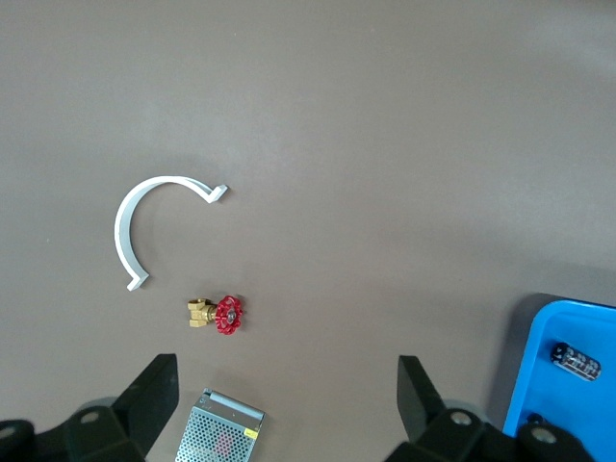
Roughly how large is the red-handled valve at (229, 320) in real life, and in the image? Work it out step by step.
Real span ≈ 5.1 cm
Opposite edges: (229, 295), (229, 334)
Span in pixels = 334 − 295 = 39 px
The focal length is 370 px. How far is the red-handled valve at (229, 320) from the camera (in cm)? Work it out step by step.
Distance from the camera = focal length × real span ÷ span in pixels = 370 × 5.1 ÷ 39 = 48.4 cm
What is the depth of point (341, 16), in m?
0.464
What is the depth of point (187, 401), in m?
0.557
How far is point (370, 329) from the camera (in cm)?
51.0
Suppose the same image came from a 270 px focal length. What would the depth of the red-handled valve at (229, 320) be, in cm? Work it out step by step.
Distance from the camera = focal length × real span ÷ span in pixels = 270 × 5.1 ÷ 39 = 35.3 cm
